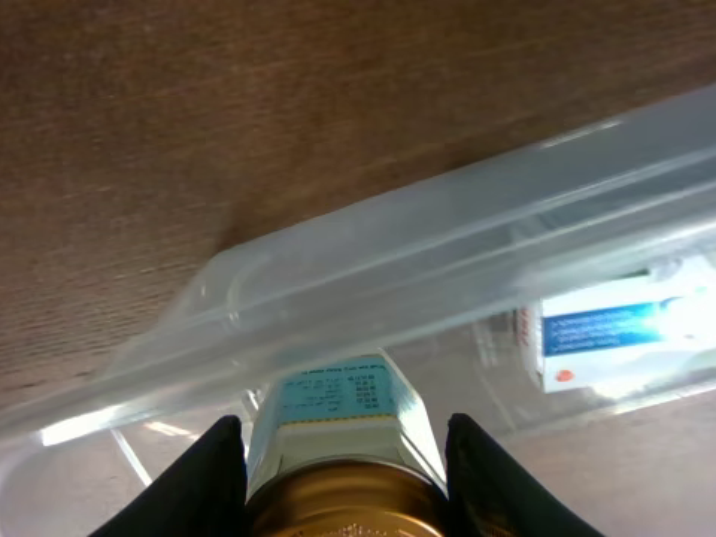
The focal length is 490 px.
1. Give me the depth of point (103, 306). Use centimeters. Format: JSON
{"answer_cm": 17.9}
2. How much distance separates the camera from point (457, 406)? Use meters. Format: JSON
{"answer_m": 0.194}
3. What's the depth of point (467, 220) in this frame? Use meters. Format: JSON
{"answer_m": 0.164}
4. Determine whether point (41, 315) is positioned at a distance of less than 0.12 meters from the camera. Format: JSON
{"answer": false}
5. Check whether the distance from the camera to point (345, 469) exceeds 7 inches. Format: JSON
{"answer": false}
